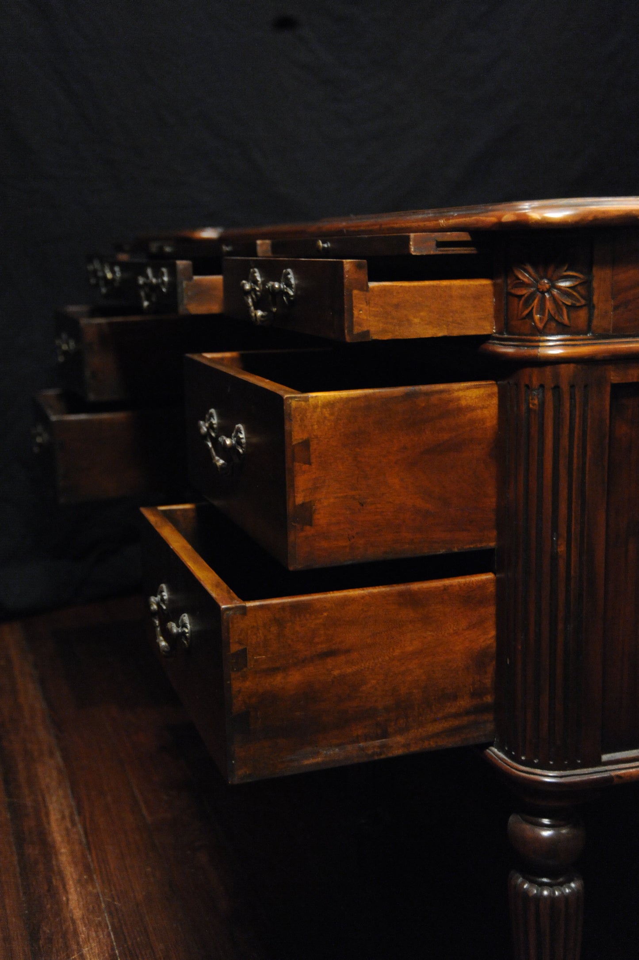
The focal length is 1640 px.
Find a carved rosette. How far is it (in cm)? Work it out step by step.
Pixel: (546, 293)
Endpoints: (507, 289), (583, 298)
Size in pixels = √((583 - 507)² + (298 - 289)²) = 77 px
True size ≈ 6.5 cm
Depth = focal length · true size / size in pixels = 1640 · 6.5 / 77 = 138.4 cm
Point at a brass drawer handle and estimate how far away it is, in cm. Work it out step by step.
Pixel: (155, 610)
Endpoints: (159, 585), (163, 655)
Size in pixels = √((163 - 159)² + (655 - 585)²) = 70 px
True size ≈ 7.3 cm
Depth = focal length · true size / size in pixels = 1640 · 7.3 / 70 = 171.0 cm
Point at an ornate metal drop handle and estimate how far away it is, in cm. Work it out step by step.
Pixel: (223, 442)
Endpoints: (206, 414), (238, 467)
Size in pixels = √((238 - 206)² + (467 - 414)²) = 62 px
True size ≈ 6.0 cm
Depth = focal length · true size / size in pixels = 1640 · 6.0 / 62 = 158.7 cm
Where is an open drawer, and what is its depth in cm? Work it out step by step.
Pixel: (318, 648)
Endpoints: (151, 613), (490, 686)
Size in pixels = √((490 - 151)² + (686 - 613)²) = 347 px
True size ≈ 31.1 cm
Depth = focal length · true size / size in pixels = 1640 · 31.1 / 347 = 147.0 cm
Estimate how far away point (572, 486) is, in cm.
142.7
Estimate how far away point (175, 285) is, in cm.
190.7
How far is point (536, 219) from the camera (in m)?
1.37
